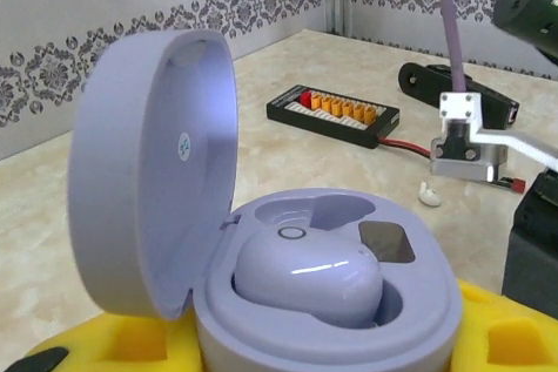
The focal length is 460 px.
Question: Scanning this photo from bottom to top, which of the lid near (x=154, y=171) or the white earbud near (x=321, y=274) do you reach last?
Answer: the lid

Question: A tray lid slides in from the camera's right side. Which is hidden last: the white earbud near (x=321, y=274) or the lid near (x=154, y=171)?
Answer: the lid

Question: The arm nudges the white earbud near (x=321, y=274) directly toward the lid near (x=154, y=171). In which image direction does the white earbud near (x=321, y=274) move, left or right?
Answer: left

